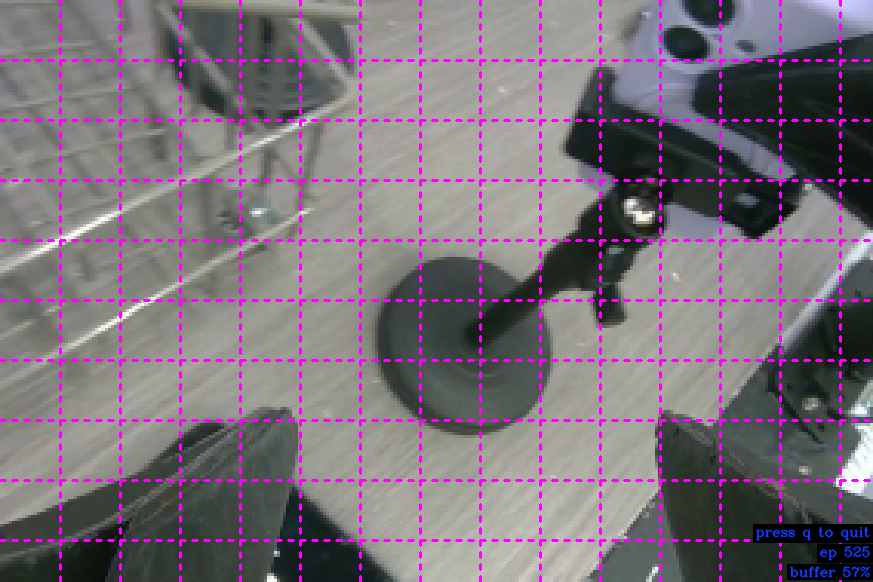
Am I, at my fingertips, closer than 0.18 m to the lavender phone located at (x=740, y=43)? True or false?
True
